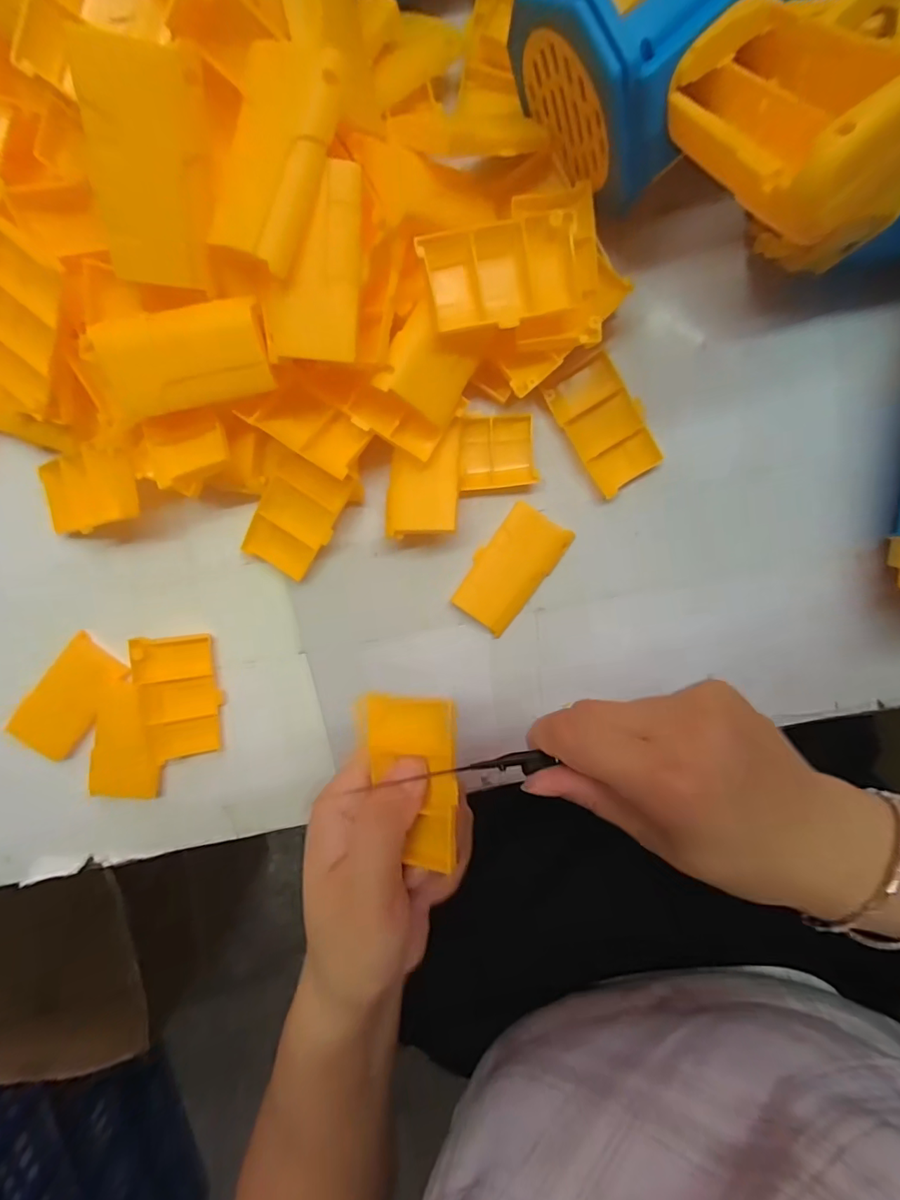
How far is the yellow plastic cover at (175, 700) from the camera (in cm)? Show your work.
Edge pixels: (175, 637), (175, 760)
Real span ≈ 6.5 cm
Span in the image = 760 - 637 = 123 px
Focal length ≈ 500 px
Distance from the camera = focal length * real span / span in the image = 500 * 6.5 / 123 = 26.4 cm
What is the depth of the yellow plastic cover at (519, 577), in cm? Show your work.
Edge pixels: (547, 517), (469, 617)
Real span ≈ 6.6 cm
Span in the image = sqrt((547 - 469)^2 + (617 - 517)^2) = 127 px
Distance from the camera = focal length * real span / span in the image = 500 * 6.6 / 127 = 26.0 cm
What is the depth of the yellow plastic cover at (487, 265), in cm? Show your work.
Edge pixels: (429, 289), (575, 259)
Real span ≈ 6.0 cm
Span in the image = sqrt((575 - 429)^2 + (289 - 259)^2) = 149 px
Distance from the camera = focal length * real span / span in the image = 500 * 6.0 / 149 = 20.1 cm
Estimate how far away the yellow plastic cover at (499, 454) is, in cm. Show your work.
Edge pixels: (499, 415), (499, 492)
Real span ≈ 3.9 cm
Span in the image = 492 - 415 = 77 px
Distance from the camera = focal length * real span / span in the image = 500 * 3.9 / 77 = 25.3 cm
